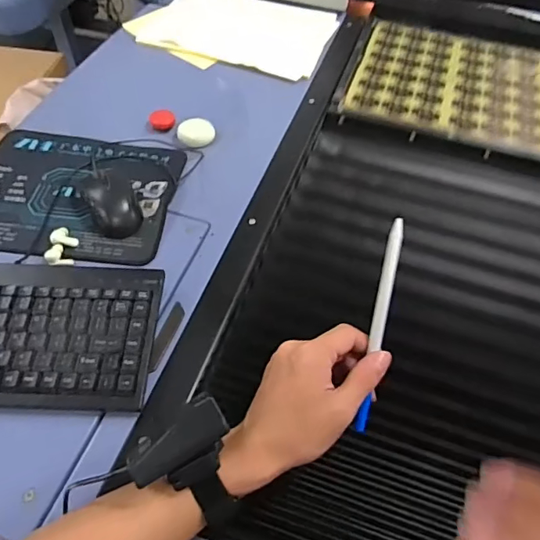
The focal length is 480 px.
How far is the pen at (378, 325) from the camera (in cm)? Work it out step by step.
Opposite edges: (398, 217), (359, 433)
Physical size across the line of sight ≈ 17.2 cm
Apparent size = √((398 − 359)² + (433 − 217)²) = 219 px
Distance = focal length × physical size ÷ apparent size = 480 × 17.2 ÷ 219 = 37.7 cm
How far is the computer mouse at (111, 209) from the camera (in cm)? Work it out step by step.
Opposite edges: (95, 170), (128, 237)
Physical size across the line of sight ≈ 8.9 cm
Apparent size = √((128 − 95)² + (237 − 170)²) = 75 px
Distance = focal length × physical size ÷ apparent size = 480 × 8.9 ÷ 75 = 57.0 cm
